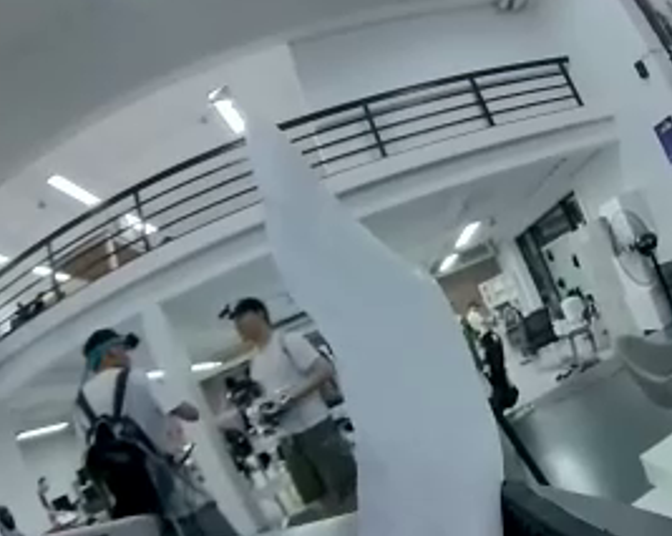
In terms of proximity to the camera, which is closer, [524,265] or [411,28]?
[411,28]

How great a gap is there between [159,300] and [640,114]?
5147mm

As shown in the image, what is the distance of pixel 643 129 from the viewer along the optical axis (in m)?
2.985

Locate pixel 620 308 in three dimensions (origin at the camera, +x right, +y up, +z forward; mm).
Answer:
(3346, -459, 3677)

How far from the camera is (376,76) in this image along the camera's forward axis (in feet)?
13.862

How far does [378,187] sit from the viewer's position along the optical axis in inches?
147.43

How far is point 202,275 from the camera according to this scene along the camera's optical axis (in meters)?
3.752

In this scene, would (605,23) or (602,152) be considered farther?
(602,152)

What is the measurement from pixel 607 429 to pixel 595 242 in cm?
262.7

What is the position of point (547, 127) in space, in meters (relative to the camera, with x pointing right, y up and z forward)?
(2.115, 1.580, 3.520)

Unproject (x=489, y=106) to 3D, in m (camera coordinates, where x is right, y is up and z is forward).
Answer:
(1.611, 1.889, 3.969)

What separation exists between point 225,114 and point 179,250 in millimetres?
2586

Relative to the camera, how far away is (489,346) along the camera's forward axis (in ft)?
11.230

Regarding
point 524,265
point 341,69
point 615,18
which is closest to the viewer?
point 615,18

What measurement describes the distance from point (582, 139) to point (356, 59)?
9.058 ft

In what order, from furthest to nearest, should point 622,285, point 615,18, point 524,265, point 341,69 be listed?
point 524,265 → point 341,69 → point 622,285 → point 615,18

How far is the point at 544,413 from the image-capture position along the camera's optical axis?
2986 millimetres

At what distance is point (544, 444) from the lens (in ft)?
7.900

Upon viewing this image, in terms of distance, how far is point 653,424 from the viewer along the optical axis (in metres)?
1.741

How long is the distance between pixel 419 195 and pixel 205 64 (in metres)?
2.829

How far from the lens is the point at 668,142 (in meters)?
2.697

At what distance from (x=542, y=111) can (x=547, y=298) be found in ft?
10.525
